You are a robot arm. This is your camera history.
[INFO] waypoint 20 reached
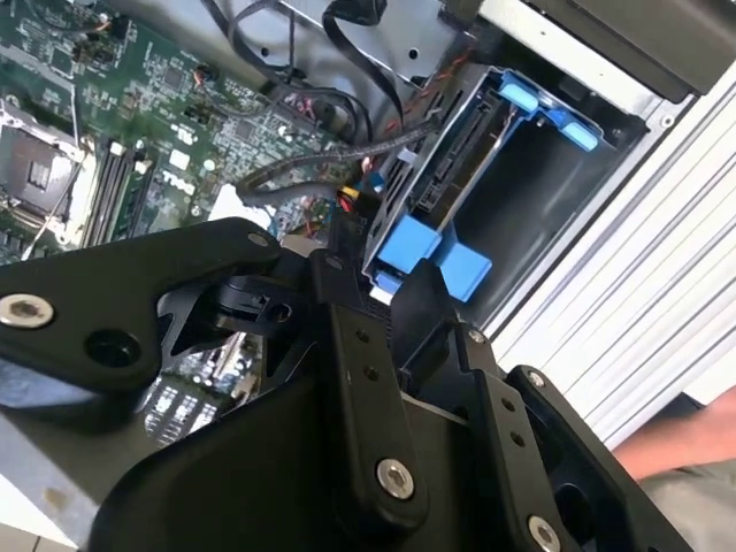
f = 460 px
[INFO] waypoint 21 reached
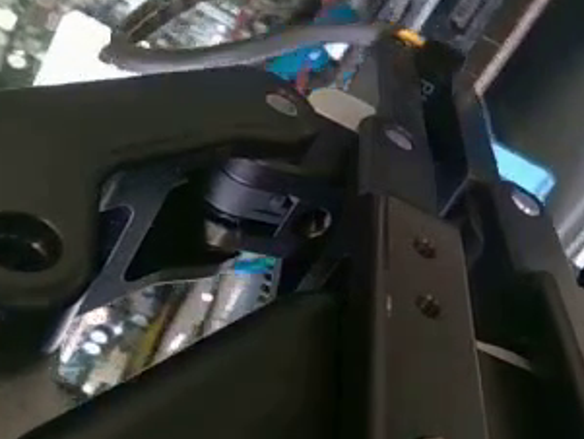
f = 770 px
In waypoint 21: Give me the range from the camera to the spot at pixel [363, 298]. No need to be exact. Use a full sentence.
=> From where the picture was taken, the spot at pixel [363, 298] is about 8 centimetres away.
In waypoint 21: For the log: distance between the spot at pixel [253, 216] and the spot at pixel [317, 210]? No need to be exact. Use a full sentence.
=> The distance of the spot at pixel [253, 216] from the spot at pixel [317, 210] is about 1 centimetre.
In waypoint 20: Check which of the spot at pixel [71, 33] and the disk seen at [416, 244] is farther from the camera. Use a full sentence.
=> Comparing the disk seen at [416, 244] and the spot at pixel [71, 33], the more distant object is the spot at pixel [71, 33].
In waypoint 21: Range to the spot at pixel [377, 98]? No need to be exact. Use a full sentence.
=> The distance from the camera to the spot at pixel [377, 98] is 13 centimetres.
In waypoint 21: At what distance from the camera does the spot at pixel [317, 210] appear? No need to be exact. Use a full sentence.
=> The camera sees the spot at pixel [317, 210] at a depth of 11 centimetres.
